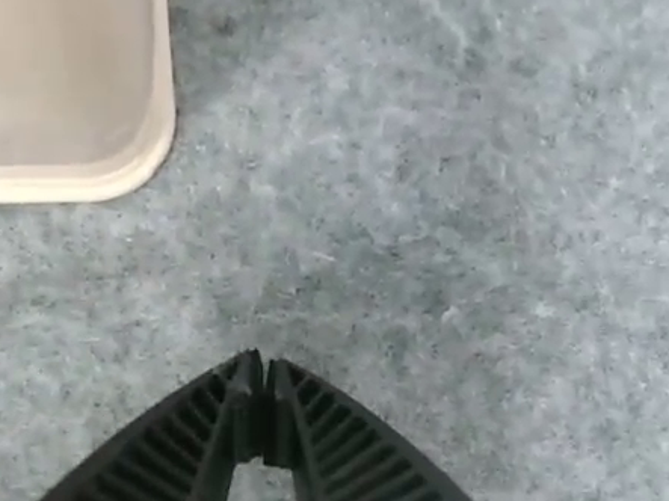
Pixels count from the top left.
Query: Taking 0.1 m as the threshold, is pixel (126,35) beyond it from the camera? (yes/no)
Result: No
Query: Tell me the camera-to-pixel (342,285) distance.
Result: Roughly 0.150 m
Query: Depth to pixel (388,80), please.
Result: Roughly 0.156 m
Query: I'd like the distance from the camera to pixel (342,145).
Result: Roughly 0.153 m
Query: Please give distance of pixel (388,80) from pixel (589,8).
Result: Roughly 0.053 m
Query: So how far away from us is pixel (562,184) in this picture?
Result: Roughly 0.164 m
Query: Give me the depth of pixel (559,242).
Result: Roughly 0.162 m
